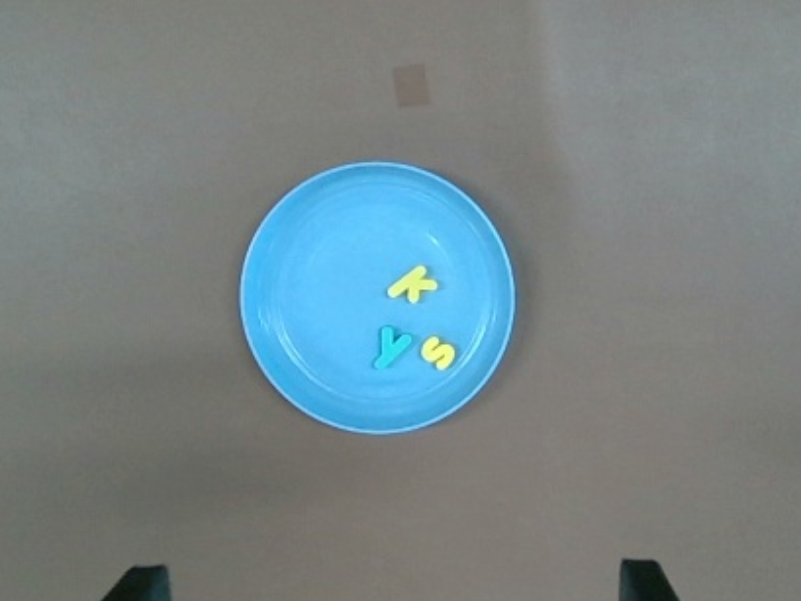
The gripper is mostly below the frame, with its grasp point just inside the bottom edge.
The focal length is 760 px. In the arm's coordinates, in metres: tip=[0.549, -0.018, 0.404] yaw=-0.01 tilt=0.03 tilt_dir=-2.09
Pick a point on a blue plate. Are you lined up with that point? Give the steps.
Blue plate: at (314, 304)
Going straight down, the gripper lands at: (441, 313)
Error right in the image ≈ -0.094 m
Error up in the image ≈ 0.008 m
Image right, in the arm's axes = (cos(yaw), sin(yaw)) = (cos(-0.01), sin(-0.01)) = (1.000, -0.010)
Image up, in the arm's axes = (-sin(yaw), cos(yaw)) = (0.010, 1.000)
Move = error right · image right + error up · image up = -0.094 · (1.000, -0.010) + 0.008 · (0.010, 1.000) = (-0.094, 0.009) m
Target = tip + move = (0.549, -0.018) + (-0.094, 0.009) = (0.455, -0.009) m
Length of the move = √((-0.094)² + 0.009²) = 0.094 m
Lined up (within 0.02 m)? 0.094 ≥ 0.02, so no
